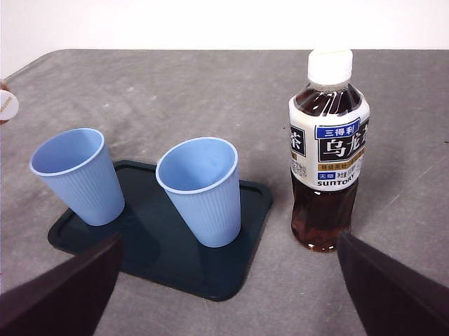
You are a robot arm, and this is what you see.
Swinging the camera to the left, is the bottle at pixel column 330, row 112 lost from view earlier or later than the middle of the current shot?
earlier
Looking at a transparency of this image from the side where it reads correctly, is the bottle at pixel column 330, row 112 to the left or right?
right
